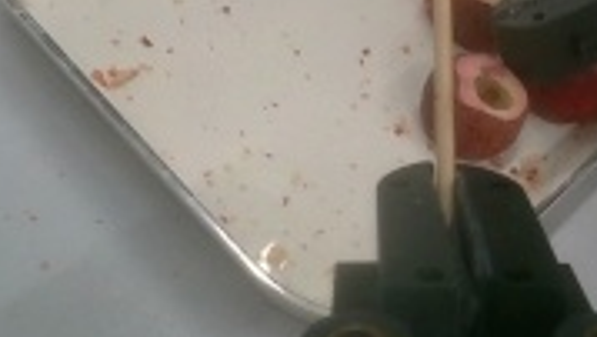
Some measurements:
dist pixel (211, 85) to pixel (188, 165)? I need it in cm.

2.6 cm

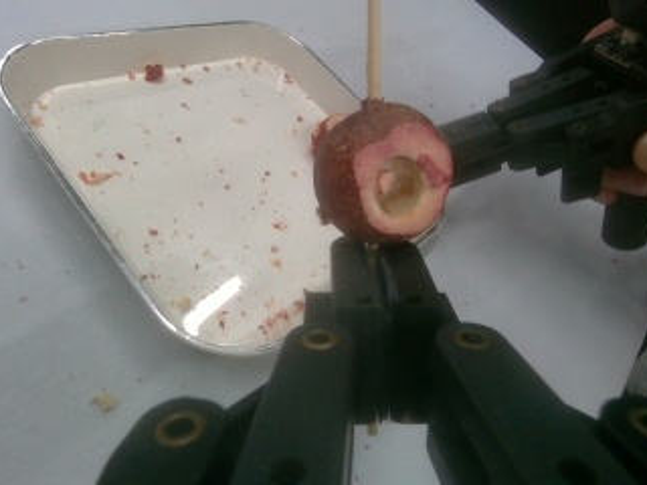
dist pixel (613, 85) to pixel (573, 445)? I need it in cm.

19.3 cm

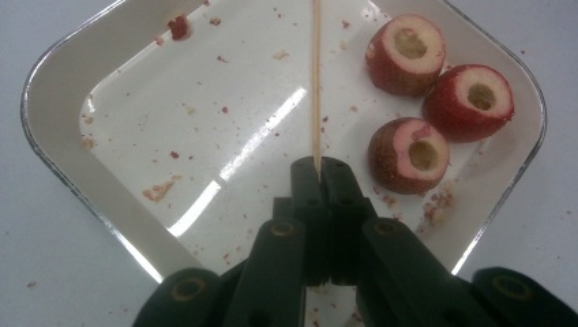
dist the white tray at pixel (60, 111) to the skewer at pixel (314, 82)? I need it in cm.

9.5 cm

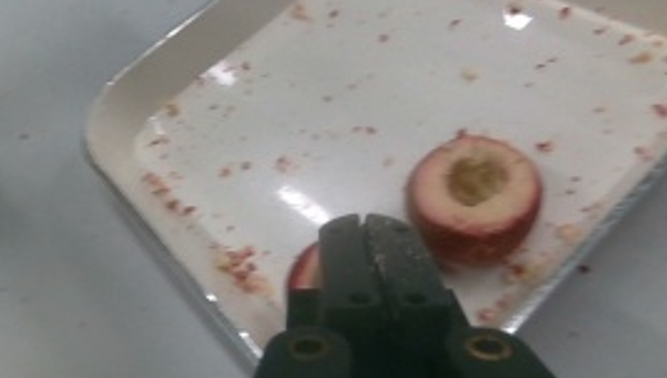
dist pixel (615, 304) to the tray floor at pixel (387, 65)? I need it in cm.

9.8 cm

